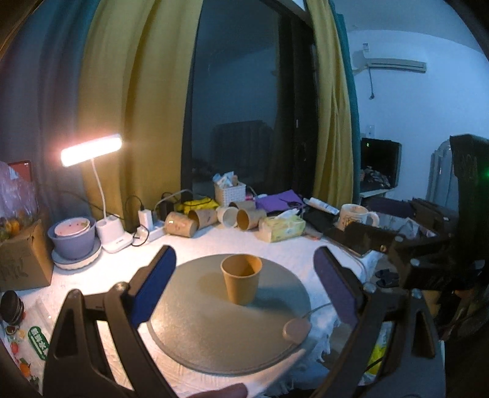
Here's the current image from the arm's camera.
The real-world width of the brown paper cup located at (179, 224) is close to 67mm.
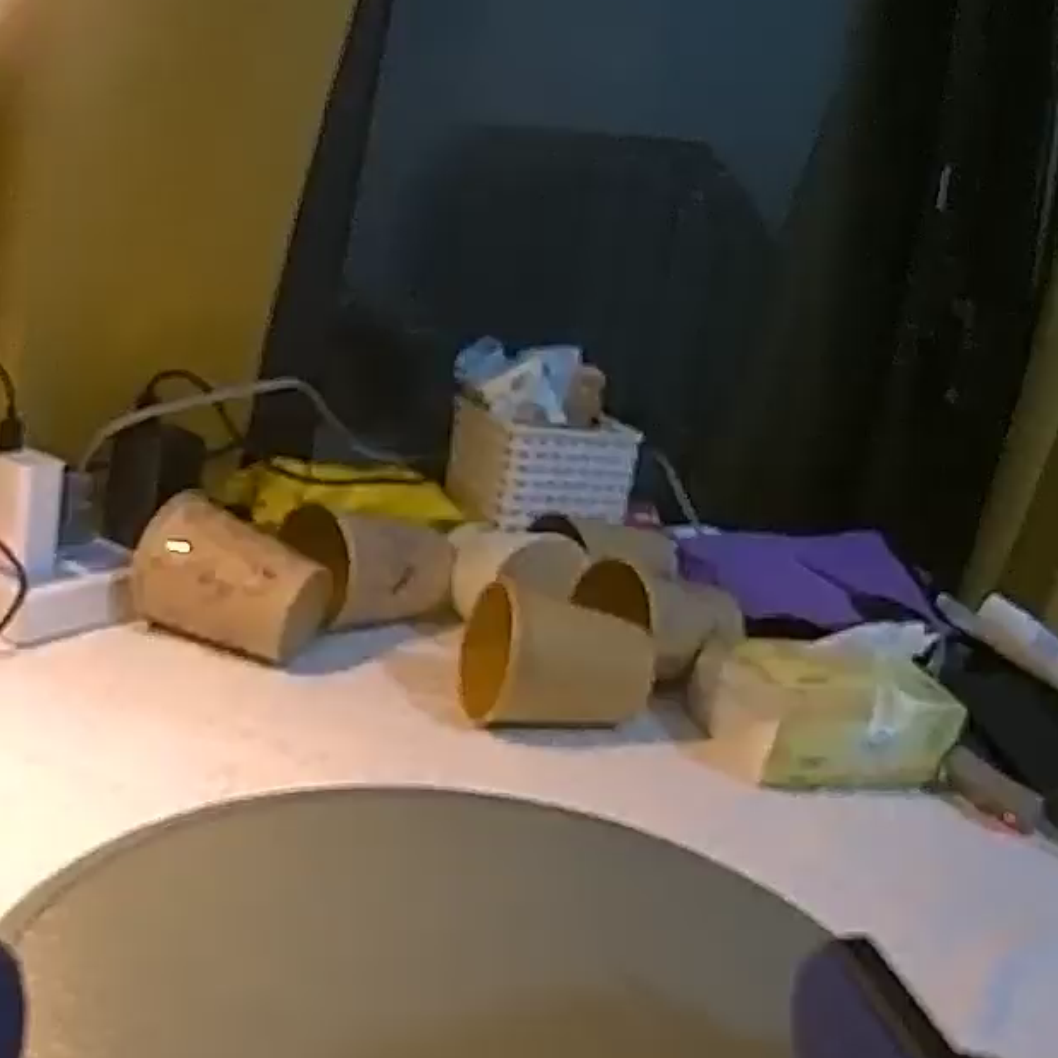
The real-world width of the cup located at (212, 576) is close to 63mm.
